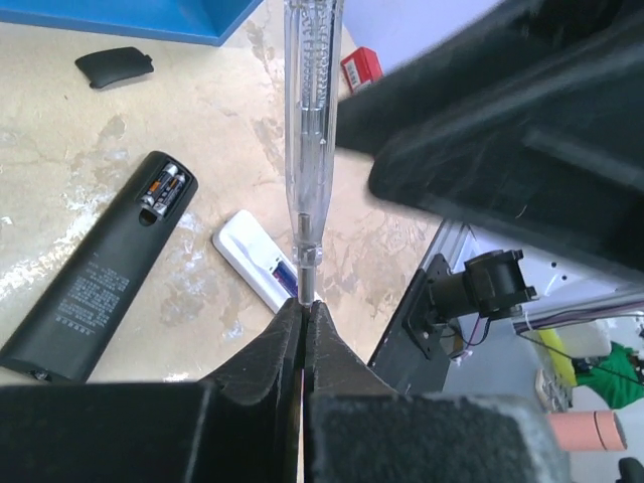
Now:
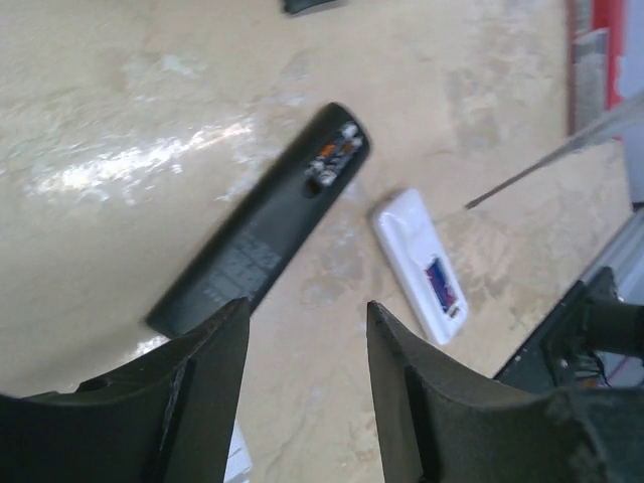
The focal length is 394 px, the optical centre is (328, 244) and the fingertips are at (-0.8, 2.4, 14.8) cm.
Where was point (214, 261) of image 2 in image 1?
[62, 290]
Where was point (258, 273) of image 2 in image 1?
[109, 296]
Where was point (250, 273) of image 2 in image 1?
[100, 296]
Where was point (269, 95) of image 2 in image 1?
[91, 152]
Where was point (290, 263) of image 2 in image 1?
[142, 286]
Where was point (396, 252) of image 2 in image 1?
[242, 263]
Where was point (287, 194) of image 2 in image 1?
[124, 226]
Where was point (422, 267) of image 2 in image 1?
[269, 271]
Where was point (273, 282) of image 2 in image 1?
[128, 304]
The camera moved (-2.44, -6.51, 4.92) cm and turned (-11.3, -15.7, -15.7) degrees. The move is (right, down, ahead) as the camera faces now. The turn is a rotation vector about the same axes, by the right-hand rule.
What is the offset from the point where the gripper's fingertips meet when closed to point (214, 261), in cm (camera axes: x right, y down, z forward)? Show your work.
In image 1: (62, 290)
Lens distortion: small
Corrected for the turn = (62, 290) rotated by (11.3, 15.7, 15.7) degrees = (202, 160)
Parallax in y = 160 - 261 = -101 px
Pixels from centre = 160 - 244 = -84 px
Depth = (focal length * move down - pixels from centre * move ahead) / parallax = (394 * (-6.51) - (-84) * 4.92) / (-101) = (-2564.94 - (-413.28)) / (-101) = -2151.66 / (-101) = 21.3 cm
Right of the camera = (x - centre x) * depth / focal length = (214 - 328) * 21.3 / 394 = -6.2 cm
Down from the camera = (y - centre y) * depth / focal length = (261 - 244) * 21.3 / 394 = 0.9 cm
From the fingertips = (right, down, depth) - fingertips = (-6.2, 0.9, 21.3) - (-0.8, 2.4, 14.8) = (-5.4, -1.5, 6.5) cm
Would closing now pinch that exact spot? no
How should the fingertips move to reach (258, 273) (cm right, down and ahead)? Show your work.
In image 1: (109, 296)
Lens distortion: small
Corrected for the turn = (109, 296) rotated by (11.3, 15.7, 15.7) degrees = (237, 176)
Parallax in y = 176 - 273 = -97 px
Pixels from centre = 176 - 244 = -68 px
Depth = (focal length * move down - pixels from centre * move ahead) / parallax = (394 * (-6.51) - (-68) * 4.92) / (-97) = (-2564.94 - (-334.56)) / (-97) = -2230.38 / (-97) = 23.0 cm
Right of the camera = (x - centre x) * depth / focal length = (258 - 328) * 23.0 / 394 = -4.1 cm
Down from the camera = (y - centre y) * depth / focal length = (273 - 244) * 23.0 / 394 = 1.7 cm
From the fingertips = (right, down, depth) - fingertips = (-4.1, 1.7, 23.0) - (-0.8, 2.4, 14.8) = (-3.3, -0.7, 8.2) cm
Would closing now pinch that exact spot? no
